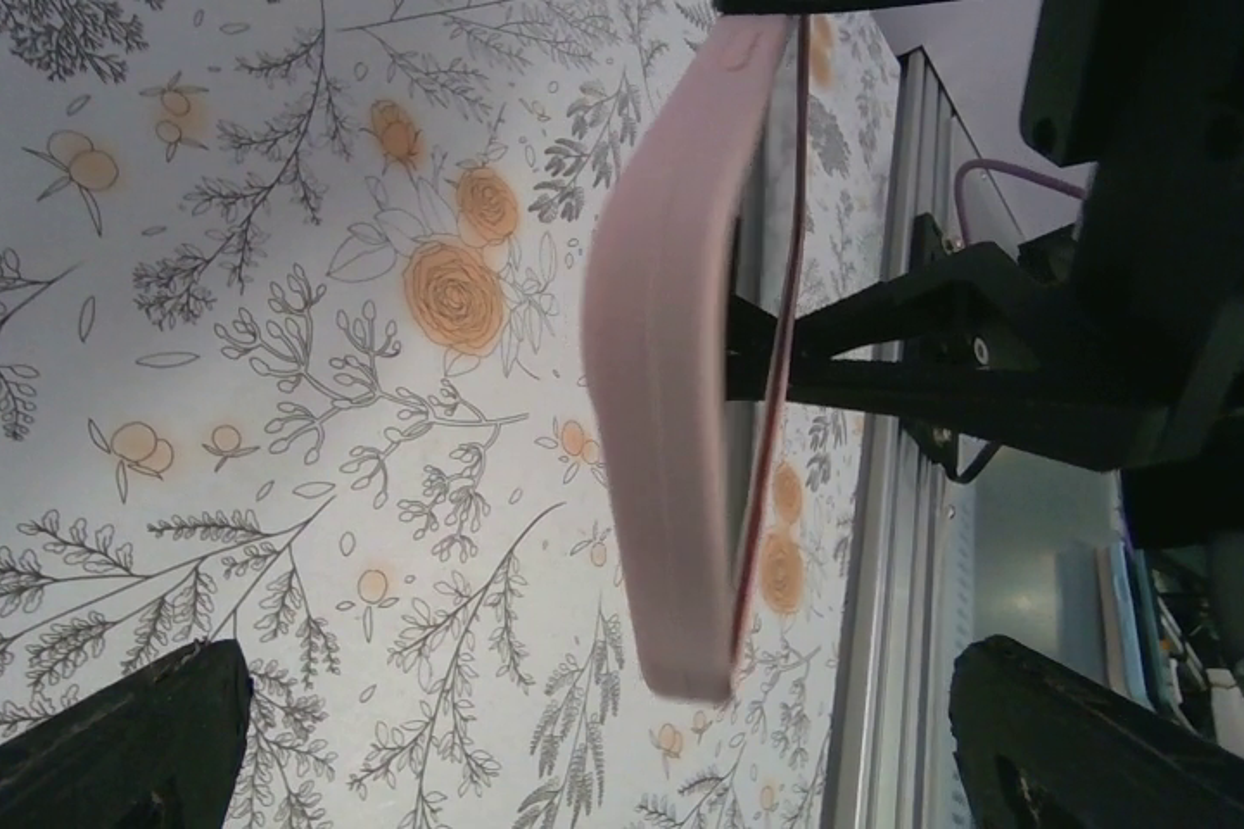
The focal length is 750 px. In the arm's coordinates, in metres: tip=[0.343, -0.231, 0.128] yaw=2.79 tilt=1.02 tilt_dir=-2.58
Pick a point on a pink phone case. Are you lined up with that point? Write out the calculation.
Pink phone case: at (672, 398)
Going straight down, the gripper lands at: (248, 667)
Offset right in the picture ≈ -0.019 m, ignoring height (the point only appears right of the landing spot because of the viewpoint)
Offset up in the picture ≈ 0.027 m
Picture right, in the arm's axes = (cos(yaw), sin(yaw)) = (cos(2.79), sin(2.79)) = (-0.939, 0.344)
Picture up, in the arm's axes = (-sin(yaw), cos(yaw)) = (-0.344, -0.939)
Move = offset right · picture right + offset up · picture up = -0.019 · (-0.939, 0.344) + 0.027 · (-0.344, -0.939) = (0.009, -0.032) m
Target = tip + move = (0.343, -0.231) + (0.009, -0.032) = (0.352, -0.263) m
Distance to move = √(0.009² + (-0.032)²) = 0.033 m
Lined up (within 0.02 m)? 0.033 ≥ 0.02, so no
